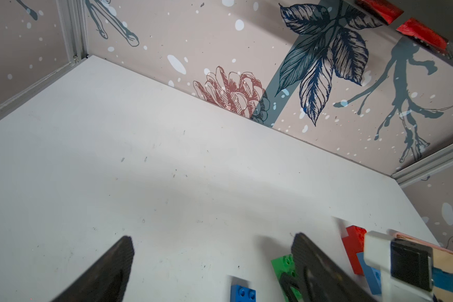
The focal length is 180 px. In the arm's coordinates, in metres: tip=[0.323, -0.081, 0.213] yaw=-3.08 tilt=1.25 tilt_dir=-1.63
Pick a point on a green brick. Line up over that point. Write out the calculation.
Green brick: pixel (283, 264)
Spot straight below the gripper: (154, 288)
Offset right in the picture: about 0.168 m
Offset up in the picture: about 0.026 m
Picture right, in the arm's axes = (cos(yaw), sin(yaw)) = (cos(-3.08), sin(-3.08)) = (-0.998, -0.062)
Picture up, in the arm's axes = (-sin(yaw), cos(yaw)) = (0.062, -0.998)
Move = offset right * picture right + offset up * picture up = 0.168 * (-0.998, -0.062) + 0.026 * (0.062, -0.998) = (-0.166, -0.036) m
Goal = tip + move = (0.323, -0.081) + (-0.166, -0.036) = (0.157, -0.117) m
Length of the move = sqrt((-0.166)^2 + (-0.036)^2) = 0.170 m
Lined up before the move (within 0.02 m)? 0.170 >= 0.02, so no
